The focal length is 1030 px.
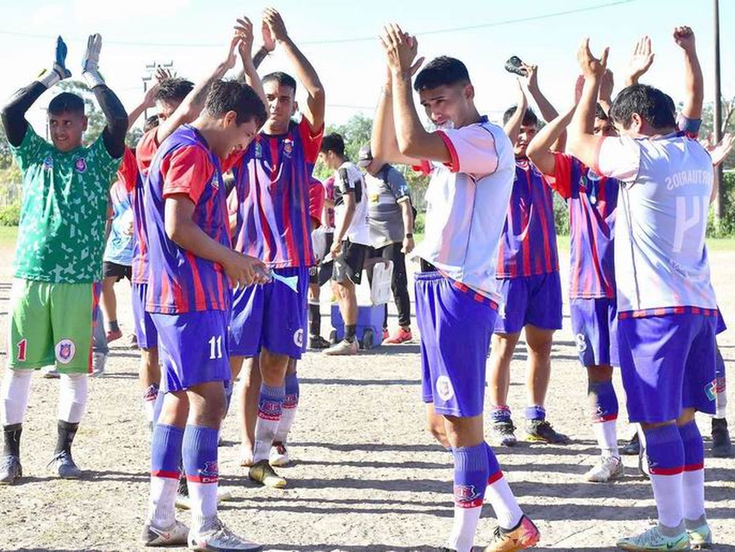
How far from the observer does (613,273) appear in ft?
20.6

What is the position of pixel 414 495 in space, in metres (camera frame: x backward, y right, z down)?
(-5.97, 0.27, 1.27)

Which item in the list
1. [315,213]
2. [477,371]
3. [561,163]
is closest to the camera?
[477,371]

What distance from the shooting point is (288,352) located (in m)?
6.18

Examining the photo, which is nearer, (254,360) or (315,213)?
(254,360)

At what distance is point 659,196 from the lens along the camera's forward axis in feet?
16.0

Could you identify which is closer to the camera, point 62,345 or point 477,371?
point 477,371

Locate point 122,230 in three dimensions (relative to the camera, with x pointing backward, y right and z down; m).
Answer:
(-10.05, -2.40, -0.45)

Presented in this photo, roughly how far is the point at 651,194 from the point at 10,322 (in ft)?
12.4

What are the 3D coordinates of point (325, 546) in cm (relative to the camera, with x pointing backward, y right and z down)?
(-504, -21, 133)

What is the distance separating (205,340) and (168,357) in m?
0.21

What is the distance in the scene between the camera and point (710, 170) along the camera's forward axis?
504 centimetres

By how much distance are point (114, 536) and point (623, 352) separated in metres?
2.68

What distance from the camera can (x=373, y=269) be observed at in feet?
39.8

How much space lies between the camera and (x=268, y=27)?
19.7ft

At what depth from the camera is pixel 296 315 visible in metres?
6.21

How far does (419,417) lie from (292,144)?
2.73 metres

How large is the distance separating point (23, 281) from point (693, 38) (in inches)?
161

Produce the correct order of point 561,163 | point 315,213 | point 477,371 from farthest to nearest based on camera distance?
point 315,213 → point 561,163 → point 477,371

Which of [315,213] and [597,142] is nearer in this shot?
[597,142]

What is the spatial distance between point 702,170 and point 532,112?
2.26m

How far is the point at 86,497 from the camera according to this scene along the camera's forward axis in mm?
5834

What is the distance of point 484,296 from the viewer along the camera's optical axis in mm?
4616
